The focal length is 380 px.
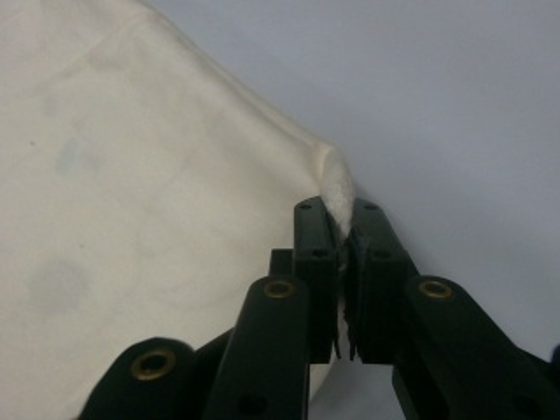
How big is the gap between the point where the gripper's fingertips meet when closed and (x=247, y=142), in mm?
53

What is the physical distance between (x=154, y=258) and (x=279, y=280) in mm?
68

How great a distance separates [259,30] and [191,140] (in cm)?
7.9

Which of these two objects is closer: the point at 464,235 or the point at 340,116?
the point at 464,235

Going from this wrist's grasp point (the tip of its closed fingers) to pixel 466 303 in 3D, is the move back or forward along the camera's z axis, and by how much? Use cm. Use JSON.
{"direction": "back", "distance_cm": 4.6}

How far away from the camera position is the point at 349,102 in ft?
0.557

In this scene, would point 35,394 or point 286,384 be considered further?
point 35,394

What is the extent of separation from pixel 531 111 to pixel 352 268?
0.438ft

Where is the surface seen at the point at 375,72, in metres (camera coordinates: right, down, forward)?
(0.045, -0.065, 0.177)

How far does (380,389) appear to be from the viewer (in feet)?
0.388

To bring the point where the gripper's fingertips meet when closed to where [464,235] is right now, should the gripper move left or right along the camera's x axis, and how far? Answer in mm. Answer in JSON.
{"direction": "right", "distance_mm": 55}

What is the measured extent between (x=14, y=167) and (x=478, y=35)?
223 mm

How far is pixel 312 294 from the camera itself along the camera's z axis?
7.8cm

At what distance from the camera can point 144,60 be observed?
18.0 cm

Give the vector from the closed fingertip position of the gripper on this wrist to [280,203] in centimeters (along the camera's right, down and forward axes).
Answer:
(-1.3, -0.8, 1.7)

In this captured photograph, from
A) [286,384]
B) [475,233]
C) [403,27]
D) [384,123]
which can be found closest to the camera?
[286,384]

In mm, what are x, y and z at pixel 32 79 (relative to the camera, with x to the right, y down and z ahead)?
(-118, -63, 186)

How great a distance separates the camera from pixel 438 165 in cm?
15.2

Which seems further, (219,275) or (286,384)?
(219,275)

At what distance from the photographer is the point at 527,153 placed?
15.2 cm

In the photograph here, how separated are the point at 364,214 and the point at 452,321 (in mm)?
38

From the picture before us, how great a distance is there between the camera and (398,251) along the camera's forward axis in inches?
3.02

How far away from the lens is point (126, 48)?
18.5 cm

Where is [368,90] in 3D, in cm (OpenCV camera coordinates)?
(4.1, -5.5, 17.2)

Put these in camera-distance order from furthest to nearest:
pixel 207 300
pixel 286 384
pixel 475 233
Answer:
pixel 475 233
pixel 207 300
pixel 286 384

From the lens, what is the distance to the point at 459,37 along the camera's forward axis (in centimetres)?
18.4

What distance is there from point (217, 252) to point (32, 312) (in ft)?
0.225
